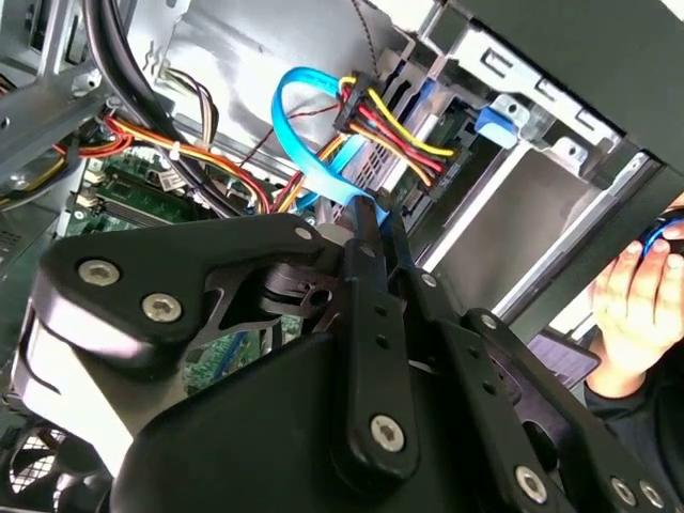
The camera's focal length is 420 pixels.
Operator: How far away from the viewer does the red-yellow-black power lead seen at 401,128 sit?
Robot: Roughly 166 millimetres
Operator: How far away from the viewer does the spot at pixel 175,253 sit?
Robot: Roughly 83 millimetres
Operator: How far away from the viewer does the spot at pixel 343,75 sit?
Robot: Roughly 297 millimetres
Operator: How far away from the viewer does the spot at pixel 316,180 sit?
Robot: Roughly 159 millimetres
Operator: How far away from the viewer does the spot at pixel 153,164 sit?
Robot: Roughly 300 millimetres
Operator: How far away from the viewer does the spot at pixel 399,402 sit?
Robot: Roughly 71 millimetres
